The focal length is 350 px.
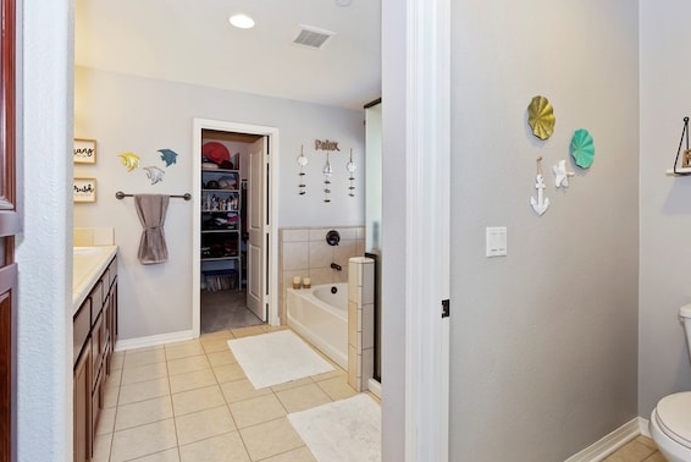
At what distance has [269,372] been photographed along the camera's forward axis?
8.91 feet

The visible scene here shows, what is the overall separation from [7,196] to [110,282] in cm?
228

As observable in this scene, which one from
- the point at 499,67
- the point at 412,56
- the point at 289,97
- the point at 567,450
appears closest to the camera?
the point at 412,56

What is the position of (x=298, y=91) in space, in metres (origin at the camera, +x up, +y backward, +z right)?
(1.42, -3.49, -0.48)

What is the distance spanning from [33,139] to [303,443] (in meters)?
1.89

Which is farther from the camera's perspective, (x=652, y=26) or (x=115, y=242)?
(x=115, y=242)

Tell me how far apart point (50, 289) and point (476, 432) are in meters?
1.38

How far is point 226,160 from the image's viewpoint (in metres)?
5.12

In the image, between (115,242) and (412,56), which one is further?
(115,242)

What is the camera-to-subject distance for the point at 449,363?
122 centimetres

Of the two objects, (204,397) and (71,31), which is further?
(204,397)

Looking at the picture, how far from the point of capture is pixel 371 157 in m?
2.67

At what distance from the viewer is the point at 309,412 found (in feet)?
7.20

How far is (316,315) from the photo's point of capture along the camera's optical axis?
323 centimetres

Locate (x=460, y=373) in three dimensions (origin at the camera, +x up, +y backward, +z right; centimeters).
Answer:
(-50, -126, 41)

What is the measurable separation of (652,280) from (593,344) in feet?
1.88

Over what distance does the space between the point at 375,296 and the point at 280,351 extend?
120 cm

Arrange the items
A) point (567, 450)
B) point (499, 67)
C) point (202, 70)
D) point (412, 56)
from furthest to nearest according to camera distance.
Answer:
point (202, 70), point (567, 450), point (499, 67), point (412, 56)

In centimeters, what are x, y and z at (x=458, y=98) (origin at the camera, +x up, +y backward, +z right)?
(46, -121, 39)

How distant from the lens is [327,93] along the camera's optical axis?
11.7 ft

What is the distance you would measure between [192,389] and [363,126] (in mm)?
3204

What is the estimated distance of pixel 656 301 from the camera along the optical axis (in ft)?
6.28

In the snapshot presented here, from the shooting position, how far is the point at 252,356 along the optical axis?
299 cm
